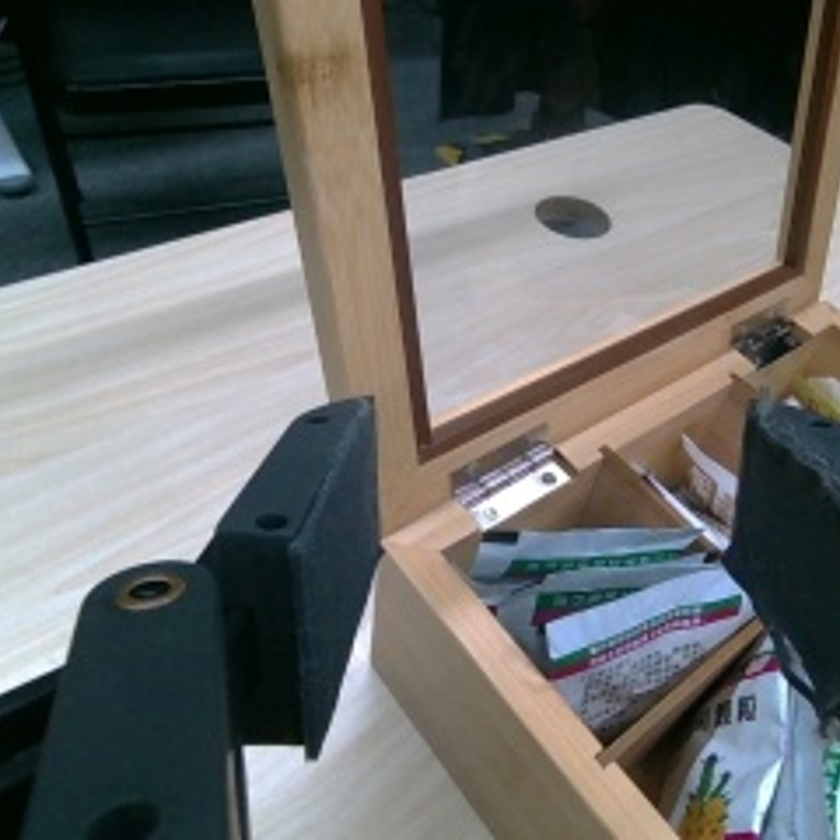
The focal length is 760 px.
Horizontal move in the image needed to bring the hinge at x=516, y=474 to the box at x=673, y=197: right.
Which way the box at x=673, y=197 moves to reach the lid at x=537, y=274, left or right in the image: left.
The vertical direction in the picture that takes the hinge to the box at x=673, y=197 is up.
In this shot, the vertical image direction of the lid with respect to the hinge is up.
